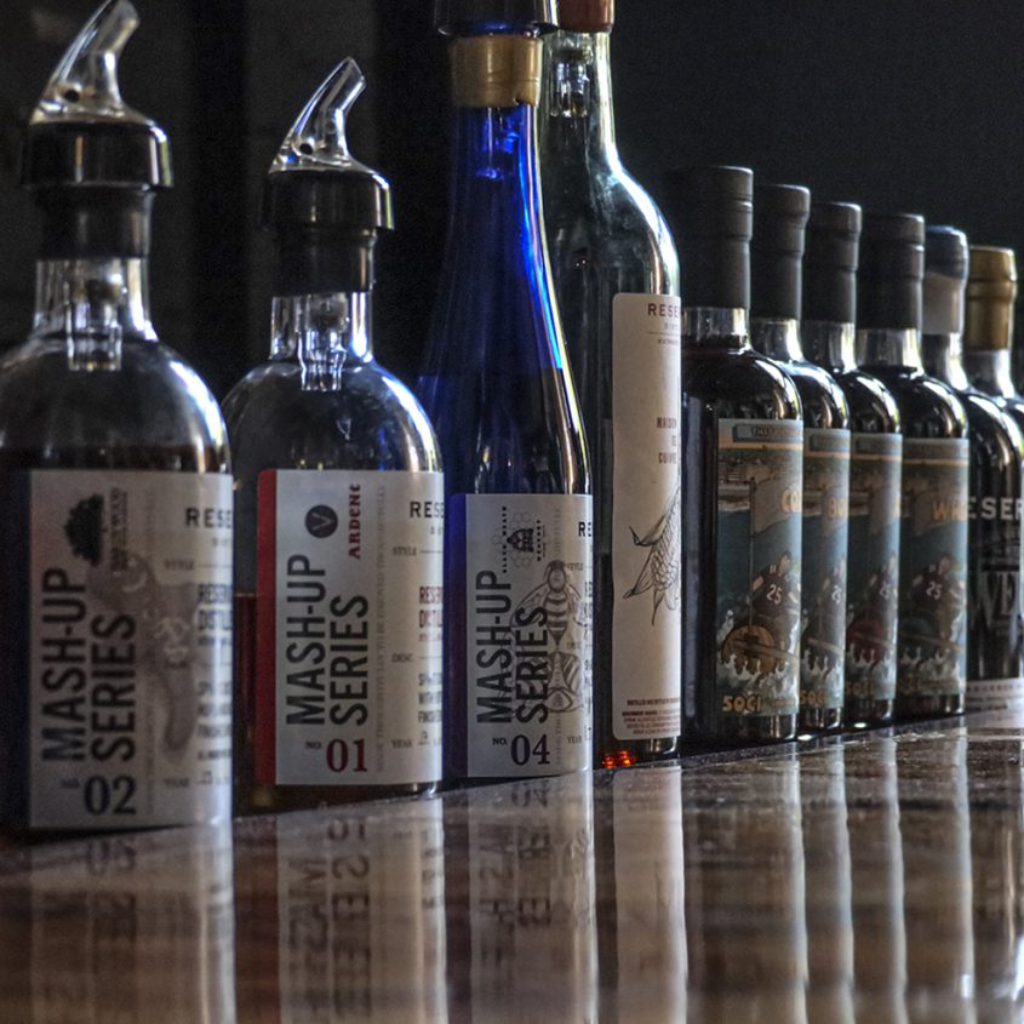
Query: Which is farther out, the colorful beer label at pixel [759, 566] or the dark liquor bottle at pixel [330, 507]?
A) the dark liquor bottle B) the colorful beer label
Result: B)
Query: Depth reading at the bottle neck at pixel [92, 307]?
A) 1.03m B) 0.64m
Result: A)
Query: How much is the distance from the black bottle cap at pixel [711, 233] to the bottle neck at pixel [92, 307]?
A) 0.38m B) 0.23m
Result: A)
